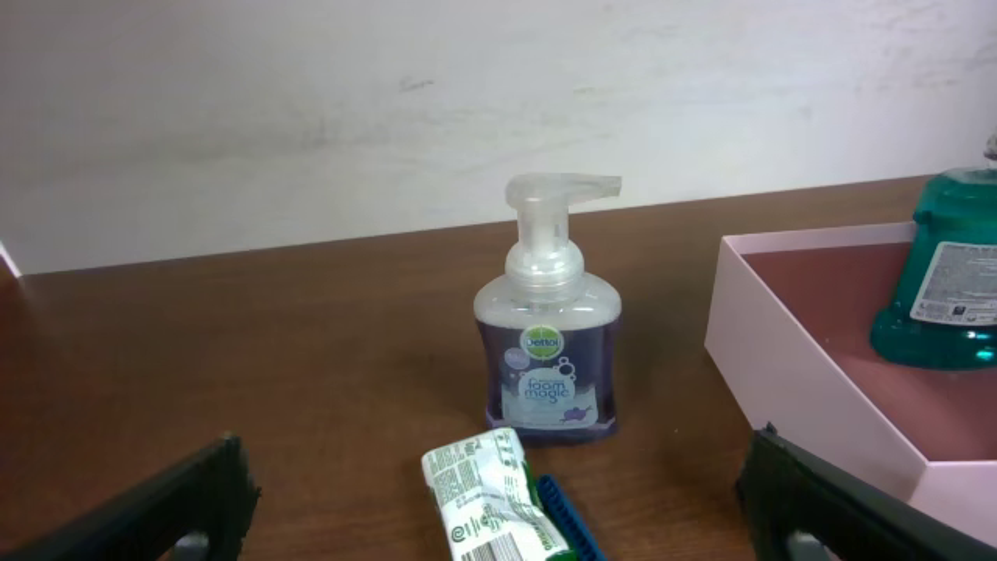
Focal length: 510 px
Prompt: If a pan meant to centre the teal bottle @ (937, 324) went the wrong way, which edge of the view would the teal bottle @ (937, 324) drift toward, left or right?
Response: right

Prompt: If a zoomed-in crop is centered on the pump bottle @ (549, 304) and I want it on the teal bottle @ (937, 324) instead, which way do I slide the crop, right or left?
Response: right

